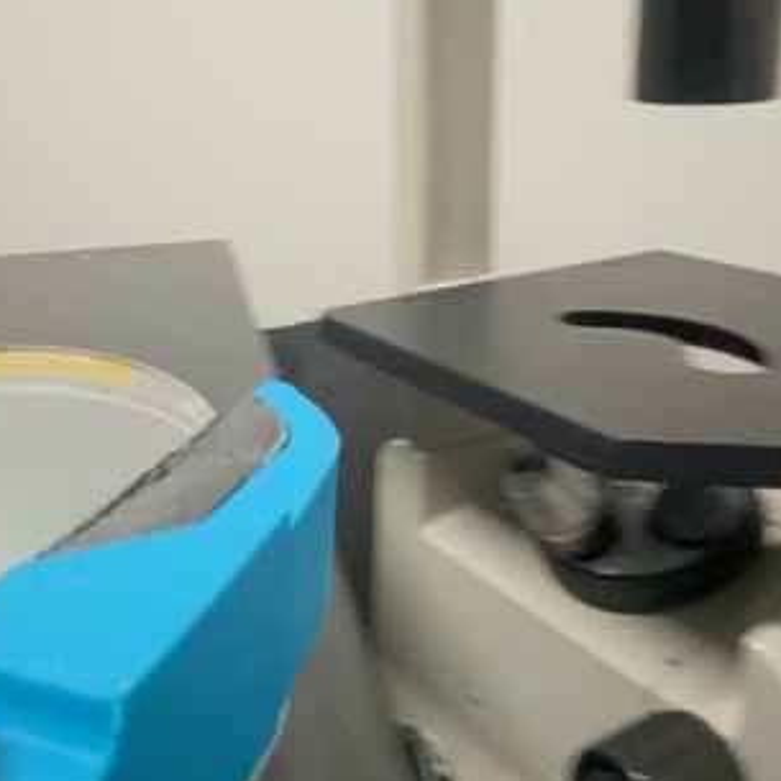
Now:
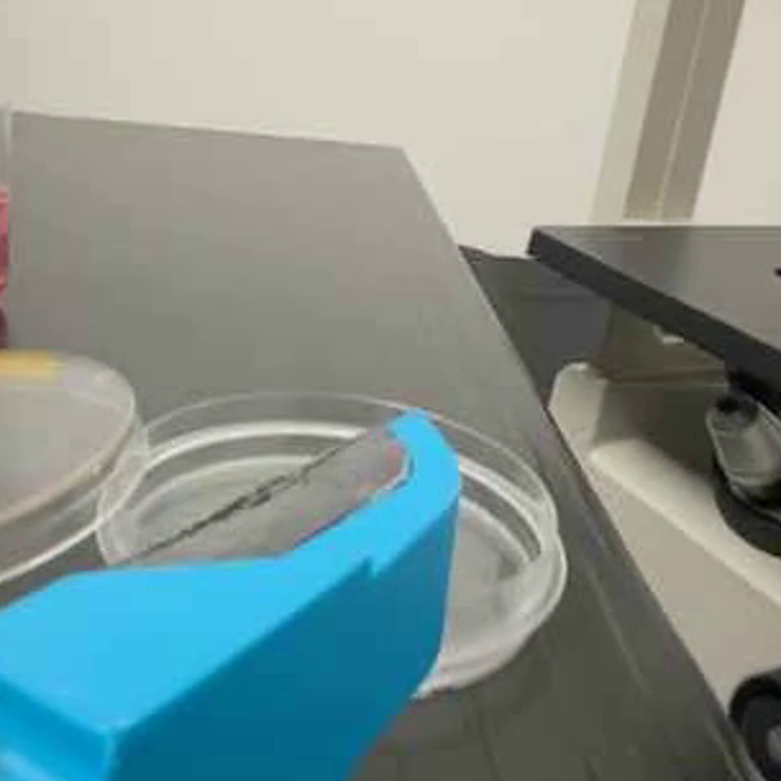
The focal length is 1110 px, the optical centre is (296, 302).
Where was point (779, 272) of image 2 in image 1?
[563, 318]
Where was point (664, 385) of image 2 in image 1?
[488, 445]
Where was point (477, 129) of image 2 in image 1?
[328, 197]
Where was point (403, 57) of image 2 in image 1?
[242, 139]
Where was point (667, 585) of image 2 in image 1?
[510, 656]
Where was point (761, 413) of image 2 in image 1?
[555, 467]
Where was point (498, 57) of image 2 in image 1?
[334, 125]
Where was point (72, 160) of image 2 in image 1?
out of view
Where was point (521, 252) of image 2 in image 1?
hidden
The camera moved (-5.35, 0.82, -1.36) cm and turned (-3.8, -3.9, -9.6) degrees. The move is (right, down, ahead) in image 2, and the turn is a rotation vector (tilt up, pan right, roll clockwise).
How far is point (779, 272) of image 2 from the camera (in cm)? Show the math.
Same point in image 1: (563, 318)
Lens distortion: small
Corrected for the turn = (563, 318) rotated by (3.8, 3.9, 9.6) degrees = (644, 296)
Disparity in x = 644 − 779 = -135 px
Pixels from centre = 644 − 296 = 348 px
Depth = (focal length × move right − pixels from centre × move ahead) ÷ disparity = (1110 × (-5.35) − 348 × (-1.36)) ÷ (-135) = (-5938.5 − (-473.28)) ÷ (-135) = -5465.22 ÷ (-135) = 40.5 cm
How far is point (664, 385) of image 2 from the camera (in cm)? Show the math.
Same point in image 1: (488, 445)
Lens distortion: small
Corrected for the turn = (488, 445) rotated by (3.8, 3.9, 9.6) degrees = (544, 409)
Disparity in x = 544 − 664 = -120 px
Pixels from centre = 544 − 296 = 248 px
Depth = (focal length × move right − pixels from centre × move ahead) ÷ disparity = (1110 × (-5.35) − 248 × (-1.36)) ÷ (-120) = (-5938.5 − (-337.28)) ÷ (-120) = -5601.22 ÷ (-120) = 46.7 cm
